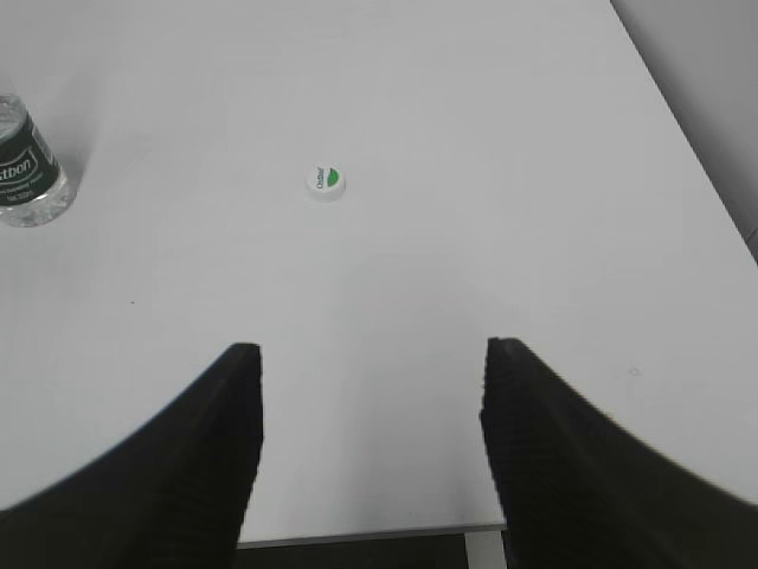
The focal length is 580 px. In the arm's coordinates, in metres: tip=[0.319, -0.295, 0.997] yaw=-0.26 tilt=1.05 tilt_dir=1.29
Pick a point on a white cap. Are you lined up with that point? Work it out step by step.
White cap: pixel (325, 180)
Going straight down, the gripper lands at: (348, 568)
Error right in the picture: about -0.024 m
Error up in the picture: about 0.277 m
Picture right, in the arm's axes = (cos(yaw), sin(yaw)) = (cos(-0.26), sin(-0.26)) = (0.966, -0.257)
Picture up, in the arm's axes = (-sin(yaw), cos(yaw)) = (0.257, 0.966)
Move = error right * picture right + error up * picture up = -0.024 * (0.966, -0.257) + 0.277 * (0.257, 0.966) = (0.048, 0.274) m
Target = tip + move = (0.319, -0.295) + (0.048, 0.274) = (0.367, -0.021) m
Distance to move = sqrt(0.048^2 + 0.274^2) = 0.278 m
Lined up (within 0.02 m)? 0.278 >= 0.02, so no
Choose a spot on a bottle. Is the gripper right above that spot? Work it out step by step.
Bottle: pixel (38, 192)
Going straight down, the gripper lands at: (348, 568)
Error right in the picture: about -0.231 m
Error up in the picture: about 0.246 m
Picture right, in the arm's axes = (cos(yaw), sin(yaw)) = (cos(-0.26), sin(-0.26)) = (0.966, -0.257)
Picture up, in the arm's axes = (-sin(yaw), cos(yaw)) = (0.257, 0.966)
Move = error right * picture right + error up * picture up = -0.231 * (0.966, -0.257) + 0.246 * (0.257, 0.966) = (-0.160, 0.297) m
Target = tip + move = (0.319, -0.295) + (-0.160, 0.297) = (0.159, 0.002) m
Distance to move = sqrt((-0.160)^2 + 0.297^2) = 0.337 m
Lined up (within 0.02 m)? 0.337 >= 0.02, so no
